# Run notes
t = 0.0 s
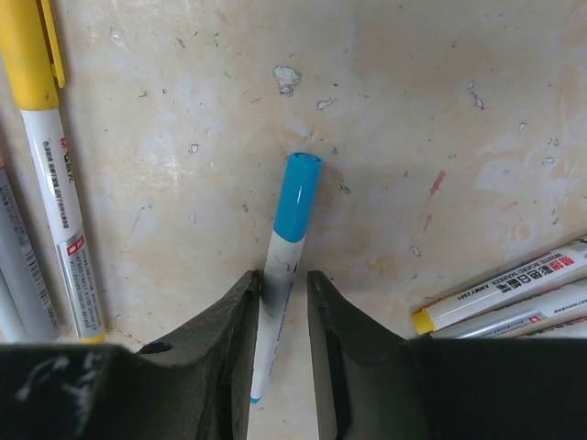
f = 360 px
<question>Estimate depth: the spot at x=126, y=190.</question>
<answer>130 millimetres</answer>
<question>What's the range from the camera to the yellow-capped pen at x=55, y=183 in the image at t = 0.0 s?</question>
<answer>117 millimetres</answer>
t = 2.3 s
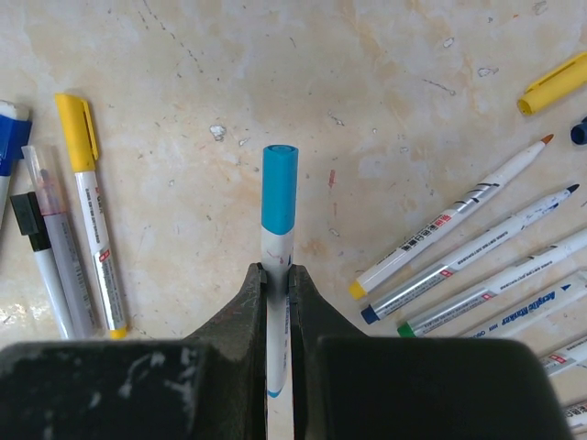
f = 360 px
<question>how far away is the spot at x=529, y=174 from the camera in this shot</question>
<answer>195 millimetres</answer>
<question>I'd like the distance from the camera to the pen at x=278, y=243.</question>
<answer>132 millimetres</answer>
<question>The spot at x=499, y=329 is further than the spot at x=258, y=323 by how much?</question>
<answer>113 millimetres</answer>
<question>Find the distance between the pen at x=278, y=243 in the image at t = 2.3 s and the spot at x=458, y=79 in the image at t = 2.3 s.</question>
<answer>136 millimetres</answer>
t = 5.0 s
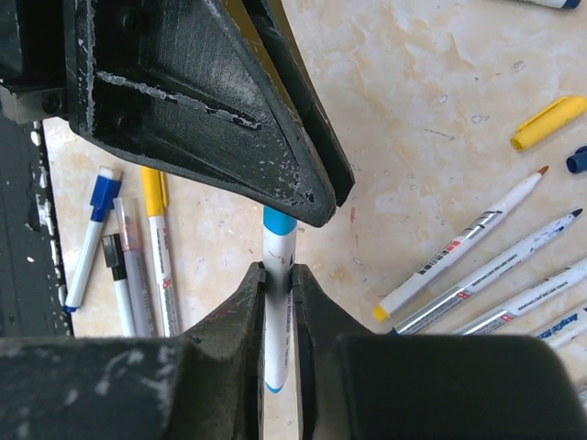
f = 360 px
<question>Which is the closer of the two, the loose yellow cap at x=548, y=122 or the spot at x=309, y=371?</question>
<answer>the spot at x=309, y=371</answer>
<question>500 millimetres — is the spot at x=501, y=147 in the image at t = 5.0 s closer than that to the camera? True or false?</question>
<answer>true</answer>
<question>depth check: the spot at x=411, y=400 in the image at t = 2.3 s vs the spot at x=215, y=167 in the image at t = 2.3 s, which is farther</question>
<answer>the spot at x=215, y=167 in the image at t = 2.3 s</answer>
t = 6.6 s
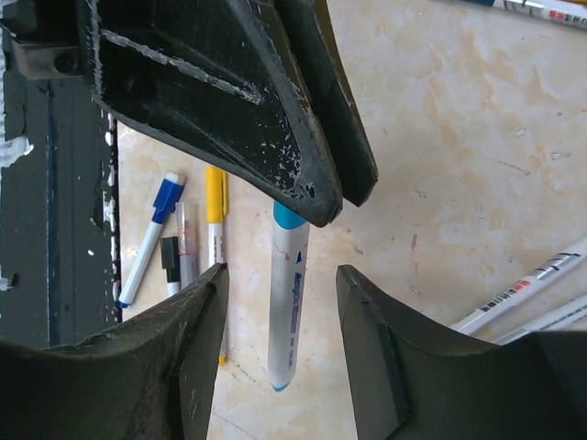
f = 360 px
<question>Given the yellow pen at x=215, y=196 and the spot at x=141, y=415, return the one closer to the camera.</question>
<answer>the spot at x=141, y=415</answer>
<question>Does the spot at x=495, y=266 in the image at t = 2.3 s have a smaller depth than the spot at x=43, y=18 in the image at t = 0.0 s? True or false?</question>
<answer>false</answer>
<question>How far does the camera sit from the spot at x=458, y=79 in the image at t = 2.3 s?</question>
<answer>188 millimetres</answer>
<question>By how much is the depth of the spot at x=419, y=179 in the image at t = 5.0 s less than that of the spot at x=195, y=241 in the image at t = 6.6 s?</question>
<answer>40 millimetres</answer>
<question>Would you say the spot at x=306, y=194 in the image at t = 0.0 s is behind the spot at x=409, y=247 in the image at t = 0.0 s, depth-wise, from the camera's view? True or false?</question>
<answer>false</answer>
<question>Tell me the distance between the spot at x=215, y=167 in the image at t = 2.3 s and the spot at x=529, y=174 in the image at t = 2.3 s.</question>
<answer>173 millimetres</answer>
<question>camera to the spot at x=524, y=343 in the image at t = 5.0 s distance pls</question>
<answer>34 millimetres</answer>
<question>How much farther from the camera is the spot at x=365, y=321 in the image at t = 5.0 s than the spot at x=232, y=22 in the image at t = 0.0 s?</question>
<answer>125 millimetres</answer>
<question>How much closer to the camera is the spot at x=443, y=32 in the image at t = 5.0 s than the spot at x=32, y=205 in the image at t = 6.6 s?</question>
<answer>80 millimetres</answer>
